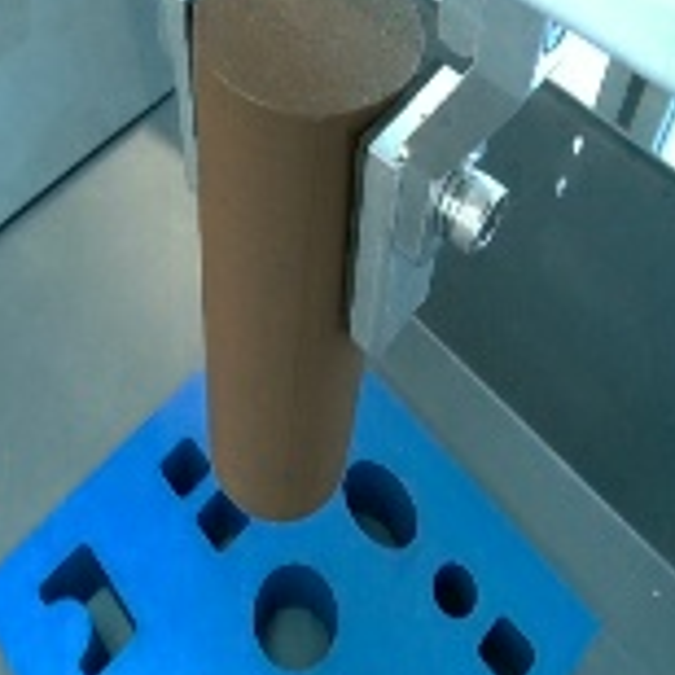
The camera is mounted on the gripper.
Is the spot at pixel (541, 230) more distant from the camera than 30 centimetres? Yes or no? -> yes
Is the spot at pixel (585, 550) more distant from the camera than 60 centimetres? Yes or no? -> no
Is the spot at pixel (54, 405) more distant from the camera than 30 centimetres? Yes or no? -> yes
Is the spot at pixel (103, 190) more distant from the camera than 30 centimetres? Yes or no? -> yes
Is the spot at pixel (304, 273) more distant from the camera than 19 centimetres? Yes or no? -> no
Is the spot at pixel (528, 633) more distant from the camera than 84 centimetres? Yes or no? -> no
